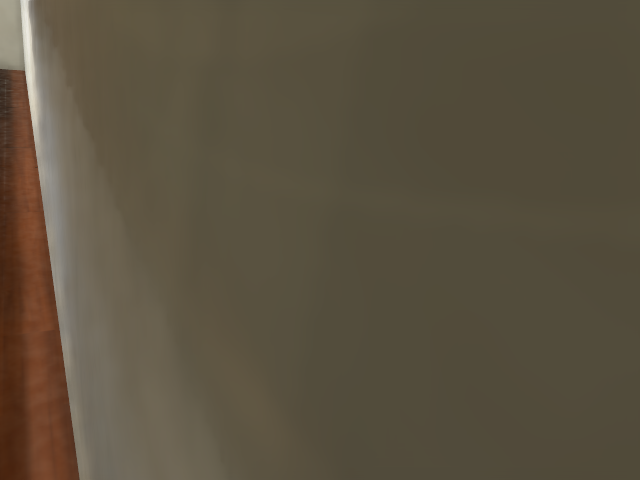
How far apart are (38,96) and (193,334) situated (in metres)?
1.835

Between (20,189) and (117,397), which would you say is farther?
(20,189)

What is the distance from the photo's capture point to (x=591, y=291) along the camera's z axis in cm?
6.2

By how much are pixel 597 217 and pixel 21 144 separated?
3115 mm

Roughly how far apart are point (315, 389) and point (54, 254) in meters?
1.494

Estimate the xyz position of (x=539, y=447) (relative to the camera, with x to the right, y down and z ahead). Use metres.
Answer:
(0.028, 0.026, 0.070)

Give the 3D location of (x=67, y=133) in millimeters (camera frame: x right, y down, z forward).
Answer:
(-343, -144, 758)

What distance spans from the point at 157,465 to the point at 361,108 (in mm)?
276

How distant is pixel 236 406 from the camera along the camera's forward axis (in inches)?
7.03

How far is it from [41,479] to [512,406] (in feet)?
3.955

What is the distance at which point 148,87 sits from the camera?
0.267 meters

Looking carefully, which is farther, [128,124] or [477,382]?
[128,124]

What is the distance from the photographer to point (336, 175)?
0.112m

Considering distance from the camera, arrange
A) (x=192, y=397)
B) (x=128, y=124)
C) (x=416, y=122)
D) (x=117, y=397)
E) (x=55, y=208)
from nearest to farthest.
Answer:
(x=416, y=122) < (x=192, y=397) < (x=128, y=124) < (x=117, y=397) < (x=55, y=208)

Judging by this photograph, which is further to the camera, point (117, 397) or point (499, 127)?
point (117, 397)

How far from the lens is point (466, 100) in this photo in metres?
0.078

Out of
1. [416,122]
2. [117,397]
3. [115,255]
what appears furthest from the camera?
[117,397]

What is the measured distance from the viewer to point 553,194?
6.6cm

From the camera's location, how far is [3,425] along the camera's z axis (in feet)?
3.801

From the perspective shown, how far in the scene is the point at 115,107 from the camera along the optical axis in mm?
363

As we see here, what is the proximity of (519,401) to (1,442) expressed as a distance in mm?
1297

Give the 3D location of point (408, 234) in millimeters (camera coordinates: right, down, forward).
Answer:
(15, -1, 92)

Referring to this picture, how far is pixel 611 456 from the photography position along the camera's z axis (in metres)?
0.061
